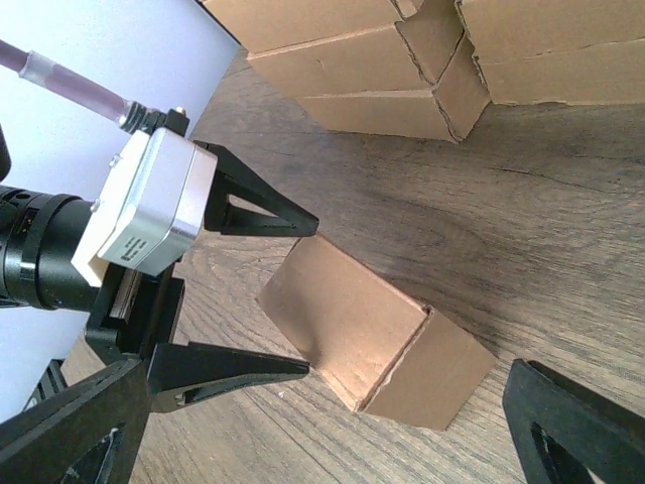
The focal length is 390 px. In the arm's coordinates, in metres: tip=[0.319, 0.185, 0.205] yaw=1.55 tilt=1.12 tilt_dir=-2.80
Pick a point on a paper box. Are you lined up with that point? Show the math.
Paper box: pixel (401, 55)
Spot straight below the gripper: (523, 446)
Gap right in the image ≈ 0.002 m
Gap up in the image ≈ 0.243 m
Image right, in the arm's axes = (cos(yaw), sin(yaw)) = (cos(1.55), sin(1.55)) = (0.021, 1.000)
Image up, in the arm's axes = (-sin(yaw), cos(yaw)) = (-1.000, 0.021)
Move = gap right × image right + gap up × image up = 0.002 × (0.021, 1.000) + 0.243 × (-1.000, 0.021) = (-0.243, 0.007) m
Target = tip + move = (0.319, 0.185) + (-0.243, 0.007) = (0.076, 0.192) m
Length of the move = √((-0.243)² + 0.007²) = 0.243 m
Lined up (within 0.02 m)? 0.243 ≥ 0.02, so no
